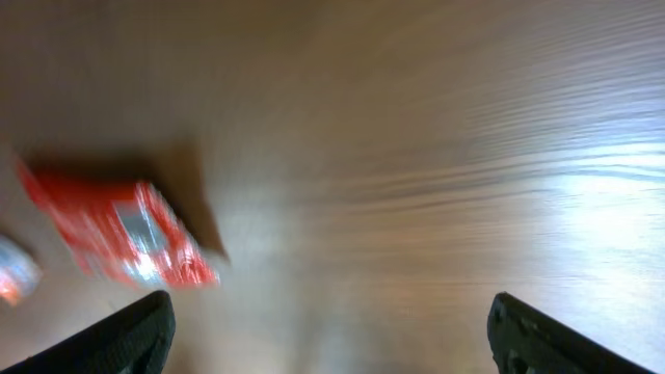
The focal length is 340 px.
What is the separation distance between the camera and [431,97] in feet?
0.575

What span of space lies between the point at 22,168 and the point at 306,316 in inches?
11.44

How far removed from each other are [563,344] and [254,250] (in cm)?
24.5

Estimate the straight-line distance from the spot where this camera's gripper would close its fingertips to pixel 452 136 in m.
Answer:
0.128

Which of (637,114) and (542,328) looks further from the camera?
(637,114)

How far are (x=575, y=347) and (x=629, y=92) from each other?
145 millimetres

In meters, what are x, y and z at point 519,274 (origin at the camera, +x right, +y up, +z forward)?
(0.129, -0.061, 0.228)

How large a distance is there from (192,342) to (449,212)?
0.368 metres

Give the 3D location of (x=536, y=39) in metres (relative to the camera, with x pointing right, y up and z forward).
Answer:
(0.093, 0.065, 0.149)

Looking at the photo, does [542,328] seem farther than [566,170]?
No

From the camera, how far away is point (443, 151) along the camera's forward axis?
0.191 metres

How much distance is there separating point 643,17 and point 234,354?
460mm

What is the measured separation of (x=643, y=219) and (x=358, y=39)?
18.4 cm

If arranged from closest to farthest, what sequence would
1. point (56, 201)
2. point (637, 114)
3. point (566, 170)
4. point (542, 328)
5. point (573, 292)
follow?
1. point (542, 328)
2. point (637, 114)
3. point (566, 170)
4. point (573, 292)
5. point (56, 201)

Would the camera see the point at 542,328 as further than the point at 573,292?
No

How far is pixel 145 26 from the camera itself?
192 millimetres

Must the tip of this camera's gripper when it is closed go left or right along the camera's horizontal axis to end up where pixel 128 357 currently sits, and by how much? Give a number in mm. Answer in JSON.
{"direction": "left", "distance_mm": 45}

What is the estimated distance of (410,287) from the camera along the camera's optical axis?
0.861 feet

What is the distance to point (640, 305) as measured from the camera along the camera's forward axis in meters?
0.218

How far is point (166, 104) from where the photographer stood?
22.0 centimetres

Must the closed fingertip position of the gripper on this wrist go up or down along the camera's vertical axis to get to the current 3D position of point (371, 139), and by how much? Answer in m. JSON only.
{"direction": "up", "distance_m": 0.062}

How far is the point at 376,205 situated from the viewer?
0.225m

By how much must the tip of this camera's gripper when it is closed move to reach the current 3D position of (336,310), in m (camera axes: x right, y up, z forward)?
(0.006, -0.077, 0.209)

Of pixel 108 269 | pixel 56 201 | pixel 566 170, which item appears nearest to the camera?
pixel 566 170

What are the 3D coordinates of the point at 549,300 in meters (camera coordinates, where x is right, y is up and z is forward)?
(0.155, -0.081, 0.235)

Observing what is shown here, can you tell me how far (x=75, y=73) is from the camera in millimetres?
224

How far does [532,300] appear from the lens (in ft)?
0.785
